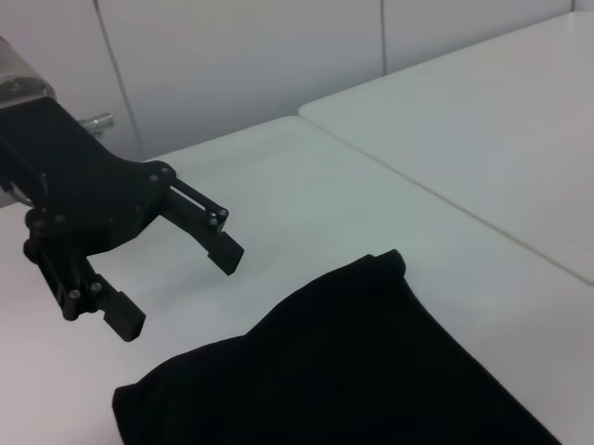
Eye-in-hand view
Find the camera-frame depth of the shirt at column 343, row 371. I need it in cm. 39.8cm
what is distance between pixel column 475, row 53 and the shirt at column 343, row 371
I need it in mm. 687mm
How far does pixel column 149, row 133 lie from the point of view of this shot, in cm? 80.8cm
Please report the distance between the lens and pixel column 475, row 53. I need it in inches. 36.0in
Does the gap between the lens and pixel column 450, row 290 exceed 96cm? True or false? false
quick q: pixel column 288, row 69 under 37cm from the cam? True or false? false
